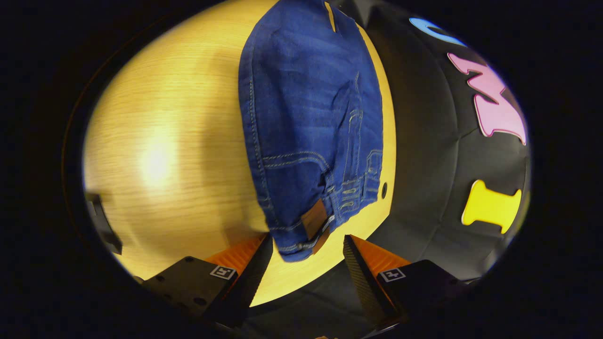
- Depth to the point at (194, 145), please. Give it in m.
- 0.086 m
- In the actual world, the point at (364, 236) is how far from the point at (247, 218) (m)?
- 0.333 m
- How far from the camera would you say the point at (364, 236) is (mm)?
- 337 mm
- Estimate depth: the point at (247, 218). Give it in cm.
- 11.9 cm
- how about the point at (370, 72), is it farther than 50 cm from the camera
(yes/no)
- no
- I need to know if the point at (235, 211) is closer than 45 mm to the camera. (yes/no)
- no
